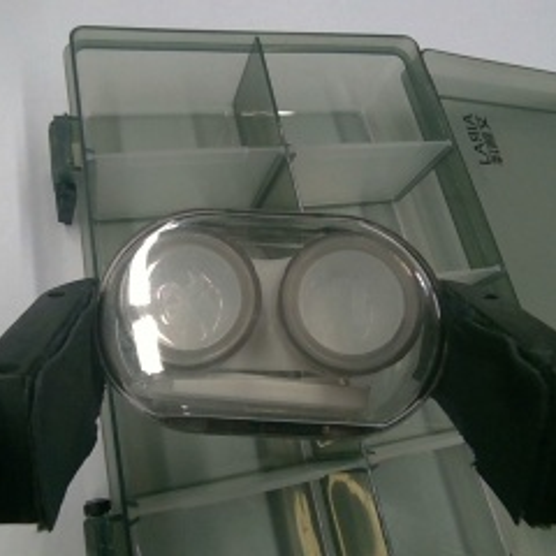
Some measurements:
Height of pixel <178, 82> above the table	0.02 metres
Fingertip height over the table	0.07 metres
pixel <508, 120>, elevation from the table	0.02 metres
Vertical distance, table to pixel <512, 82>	0.02 metres
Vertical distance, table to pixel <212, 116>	0.00 metres
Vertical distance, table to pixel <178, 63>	0.03 metres
